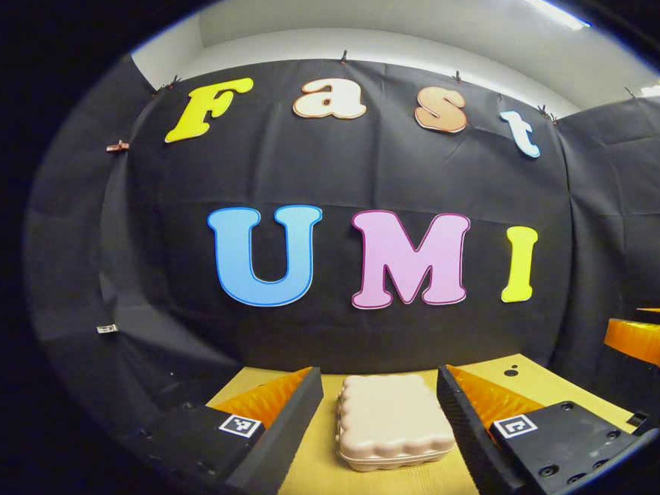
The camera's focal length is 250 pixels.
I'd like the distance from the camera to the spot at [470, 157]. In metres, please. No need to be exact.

0.69 metres

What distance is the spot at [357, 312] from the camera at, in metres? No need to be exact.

0.67 metres

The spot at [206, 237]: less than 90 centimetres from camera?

Yes

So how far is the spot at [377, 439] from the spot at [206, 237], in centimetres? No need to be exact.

69 centimetres

